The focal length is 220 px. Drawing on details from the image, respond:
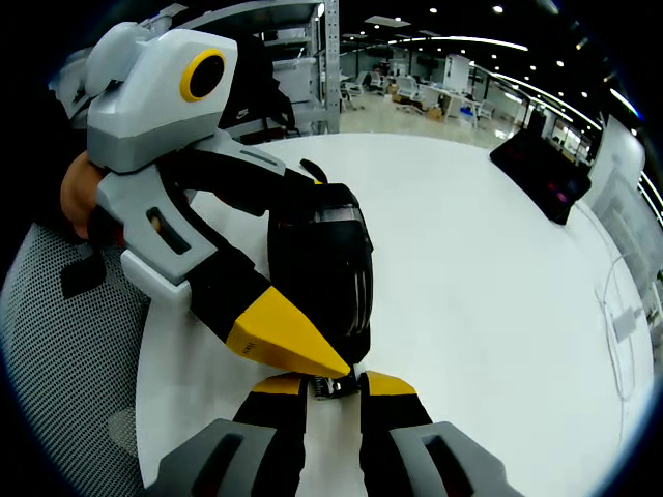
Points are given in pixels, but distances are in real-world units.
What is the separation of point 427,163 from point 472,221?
0.460 ft

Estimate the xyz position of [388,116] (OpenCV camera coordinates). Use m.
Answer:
(0.853, -2.272, 2.731)

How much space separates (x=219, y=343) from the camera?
5.43 inches

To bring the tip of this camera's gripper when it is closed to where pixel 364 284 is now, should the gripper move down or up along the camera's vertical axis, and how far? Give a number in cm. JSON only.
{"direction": "up", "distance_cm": 5.4}

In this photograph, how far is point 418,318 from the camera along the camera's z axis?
147 millimetres

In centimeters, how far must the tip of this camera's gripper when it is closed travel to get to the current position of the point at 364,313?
5.2

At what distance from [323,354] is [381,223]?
0.509 feet

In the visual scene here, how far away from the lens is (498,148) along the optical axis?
346 mm

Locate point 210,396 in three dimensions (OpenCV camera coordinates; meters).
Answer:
(-0.083, 0.089, 0.113)

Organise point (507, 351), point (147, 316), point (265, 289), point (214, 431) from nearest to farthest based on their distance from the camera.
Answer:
1. point (214, 431)
2. point (265, 289)
3. point (507, 351)
4. point (147, 316)

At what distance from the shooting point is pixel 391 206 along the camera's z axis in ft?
0.734

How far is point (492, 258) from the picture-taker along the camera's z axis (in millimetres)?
181

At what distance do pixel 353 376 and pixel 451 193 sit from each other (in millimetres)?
250

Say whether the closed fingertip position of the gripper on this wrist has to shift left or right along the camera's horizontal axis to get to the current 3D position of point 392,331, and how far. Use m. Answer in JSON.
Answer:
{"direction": "right", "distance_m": 0.036}

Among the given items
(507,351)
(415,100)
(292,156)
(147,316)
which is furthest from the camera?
(415,100)

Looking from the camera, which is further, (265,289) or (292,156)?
(292,156)

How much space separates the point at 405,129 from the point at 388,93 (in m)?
2.238

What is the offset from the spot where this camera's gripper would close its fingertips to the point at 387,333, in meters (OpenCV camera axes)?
(0.033, -0.015, 0.016)

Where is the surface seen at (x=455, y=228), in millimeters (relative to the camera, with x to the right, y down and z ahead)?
(129, -39, 205)

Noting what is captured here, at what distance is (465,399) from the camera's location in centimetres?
10.7

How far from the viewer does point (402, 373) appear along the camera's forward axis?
0.124 metres

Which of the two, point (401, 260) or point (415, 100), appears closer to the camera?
point (401, 260)

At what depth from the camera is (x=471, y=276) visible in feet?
0.549

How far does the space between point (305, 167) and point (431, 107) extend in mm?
4223

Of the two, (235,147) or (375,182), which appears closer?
(235,147)

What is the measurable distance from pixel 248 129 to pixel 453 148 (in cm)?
83.2

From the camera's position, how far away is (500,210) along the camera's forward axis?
0.760 ft
